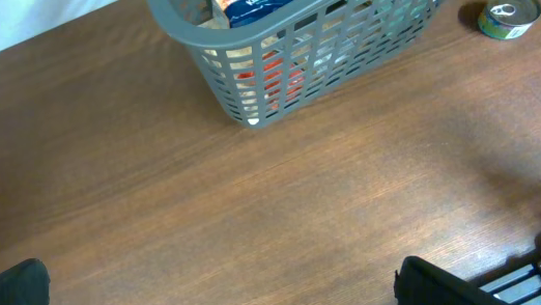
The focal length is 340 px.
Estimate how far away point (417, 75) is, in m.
0.551
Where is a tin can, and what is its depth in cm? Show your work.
Position in the image: (510, 14)
Edge pixels: (489, 2), (529, 27)
Apparent size = √((529 - 489)² + (27 - 2)²) = 47 px
Actual size ≈ 7.1 cm
Depth = focal length · actual size / apparent size = 340 · 7.1 / 47 = 51.4 cm
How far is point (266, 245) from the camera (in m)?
0.484
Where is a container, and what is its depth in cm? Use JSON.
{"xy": [347, 28], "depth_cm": 37.6}
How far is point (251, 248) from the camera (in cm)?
48.5
